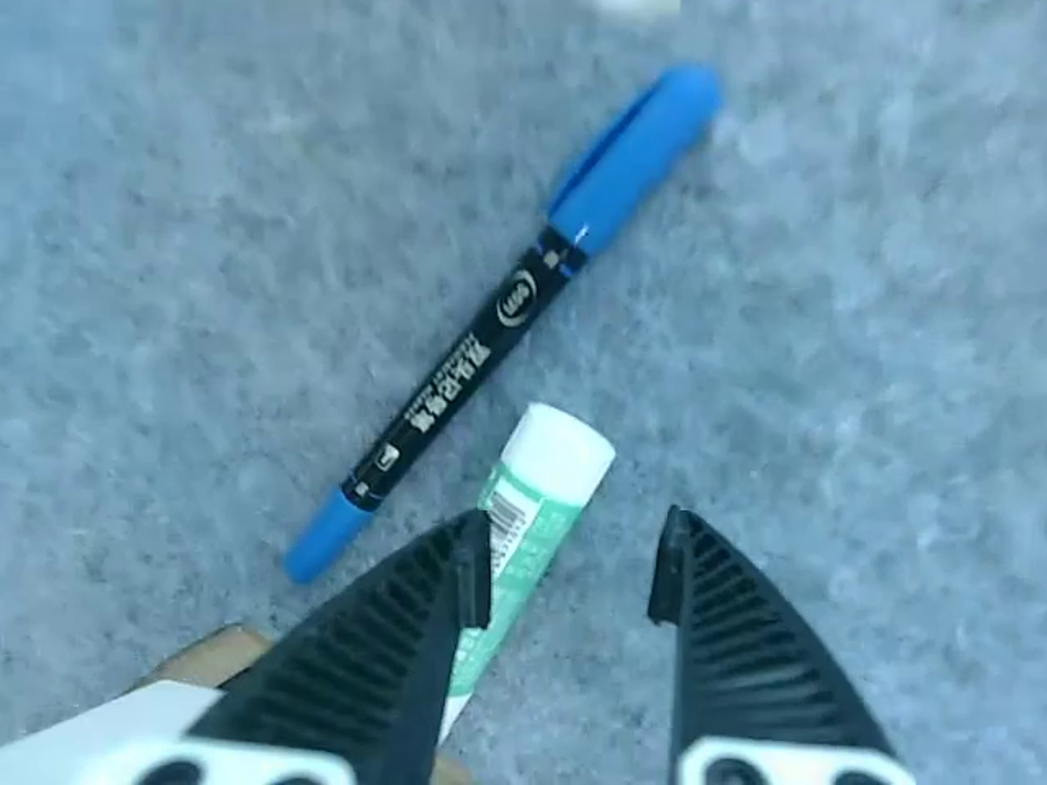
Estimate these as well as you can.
How far off is the pen at [630, 156] from the blue cap at [339, 519] (cm)?
Roughly 10.2 cm.
gripper aperture needed for the blue cap at [339, 519] (cm)?
Roughly 1.0 cm.
Give me the depth of the blue cap at [339, 519]. Report lengths in cm.
Roughly 17.0 cm.
Estimate the distance between the camera and the pen. Report lengths in cm.
Roughly 14.8 cm.
